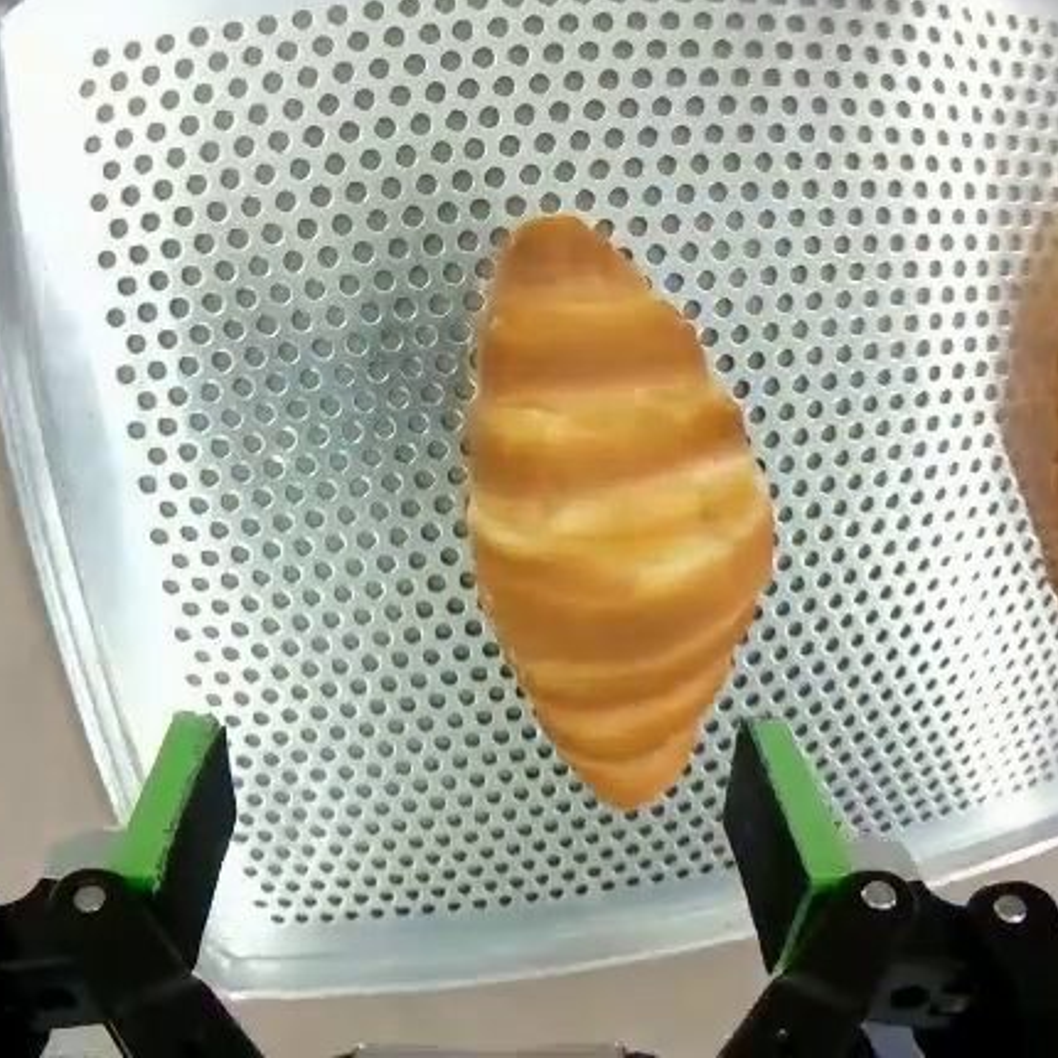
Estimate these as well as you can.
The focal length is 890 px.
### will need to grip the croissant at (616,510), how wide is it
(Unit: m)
0.065 meters

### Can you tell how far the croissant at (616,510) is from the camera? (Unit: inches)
6.8 inches

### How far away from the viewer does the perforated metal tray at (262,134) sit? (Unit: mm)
187 millimeters

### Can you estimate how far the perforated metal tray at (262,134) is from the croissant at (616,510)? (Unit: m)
0.115 meters

